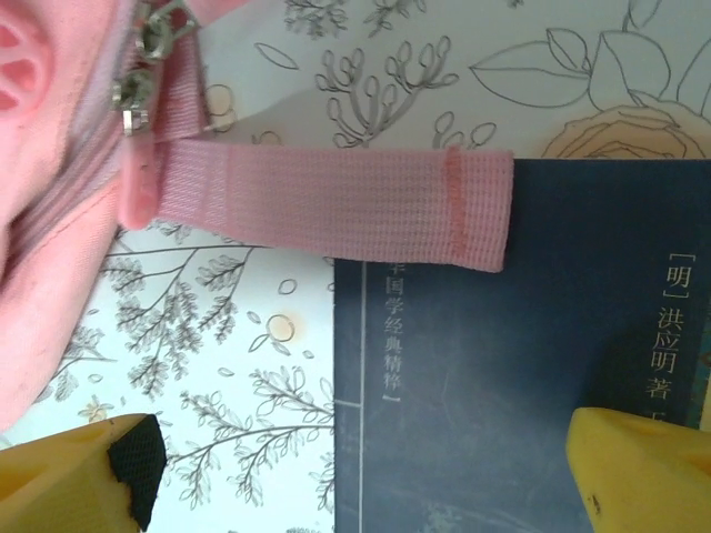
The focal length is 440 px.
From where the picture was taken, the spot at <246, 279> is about 13.4 centimetres away.
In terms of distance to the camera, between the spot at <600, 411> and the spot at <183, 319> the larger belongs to the spot at <183, 319>.
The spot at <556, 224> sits 9.3 centimetres from the camera.
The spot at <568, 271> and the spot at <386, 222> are 4.2 centimetres apart.
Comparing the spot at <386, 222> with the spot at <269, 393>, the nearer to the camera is the spot at <386, 222>.
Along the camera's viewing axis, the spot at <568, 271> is 9.4 centimetres out.
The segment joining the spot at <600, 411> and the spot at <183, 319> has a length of 12.3 centimetres.
